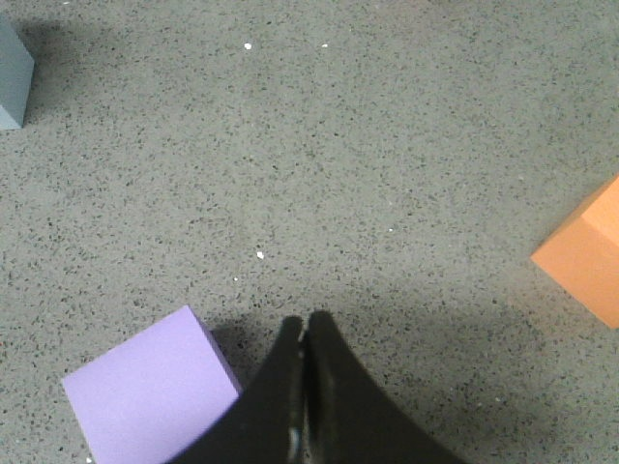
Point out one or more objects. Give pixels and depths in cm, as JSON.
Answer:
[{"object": "matte lilac cube", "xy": [150, 398], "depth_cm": 20.3}]

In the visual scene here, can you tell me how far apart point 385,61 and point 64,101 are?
0.766ft

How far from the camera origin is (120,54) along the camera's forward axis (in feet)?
1.17

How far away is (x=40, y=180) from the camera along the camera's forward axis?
0.31m

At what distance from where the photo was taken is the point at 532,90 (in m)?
0.35

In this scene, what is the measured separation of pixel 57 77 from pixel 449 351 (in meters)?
0.32

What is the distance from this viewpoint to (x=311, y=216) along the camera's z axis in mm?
305

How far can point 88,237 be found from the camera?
29.6 centimetres

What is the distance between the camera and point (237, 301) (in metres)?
0.28

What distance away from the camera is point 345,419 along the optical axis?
7.2 cm

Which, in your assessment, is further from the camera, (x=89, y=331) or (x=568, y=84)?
(x=568, y=84)

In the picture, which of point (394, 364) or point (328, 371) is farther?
point (394, 364)

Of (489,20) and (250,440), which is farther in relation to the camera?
(489,20)

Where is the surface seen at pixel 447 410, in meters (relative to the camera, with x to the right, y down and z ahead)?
(0.076, 0.102, 0.259)

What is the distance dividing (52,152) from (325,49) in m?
0.21

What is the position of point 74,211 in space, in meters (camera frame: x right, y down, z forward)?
(-0.146, -0.006, 0.303)

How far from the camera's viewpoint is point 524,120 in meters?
0.34

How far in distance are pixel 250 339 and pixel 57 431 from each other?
109 mm
